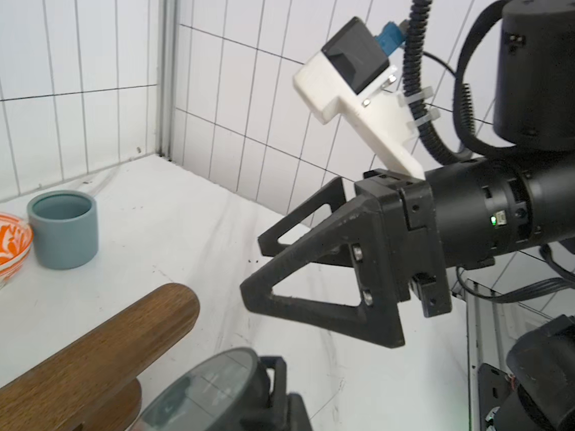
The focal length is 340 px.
**Question:** To put the blue-grey cup at the image centre by sliding the object itself, should it move right or left?
1) right 2) left
**Answer:** 1)

**Question:** Which side of the image centre is crowded by the blue-grey cup, left or right?
1) left 2) right
**Answer:** 1)

